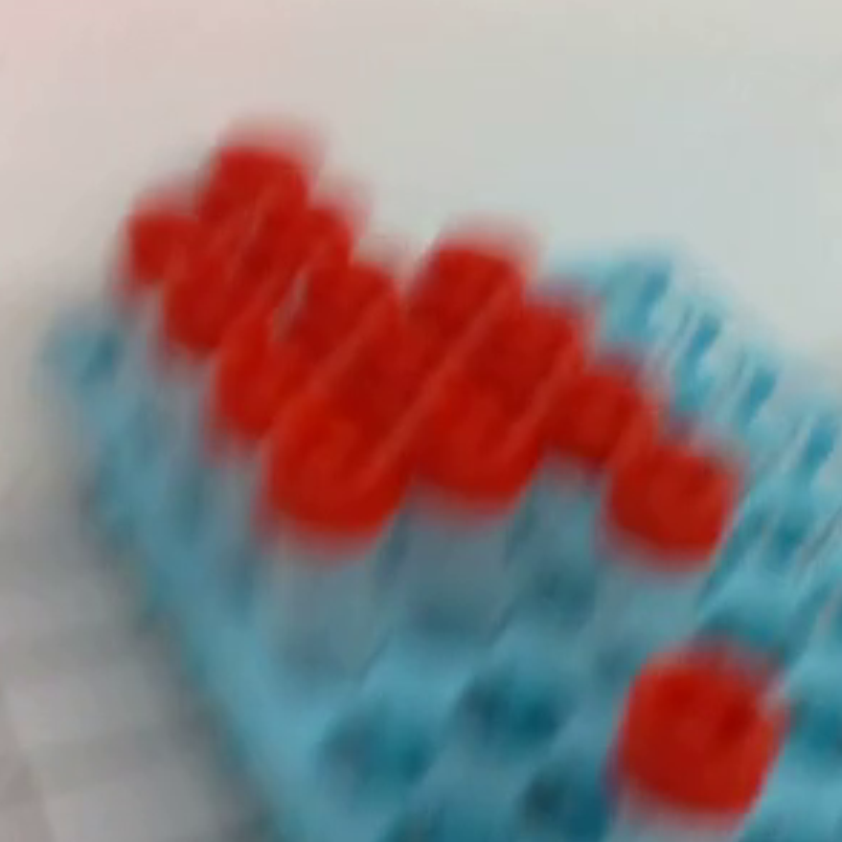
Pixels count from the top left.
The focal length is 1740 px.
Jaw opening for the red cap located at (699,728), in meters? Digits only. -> 0.027
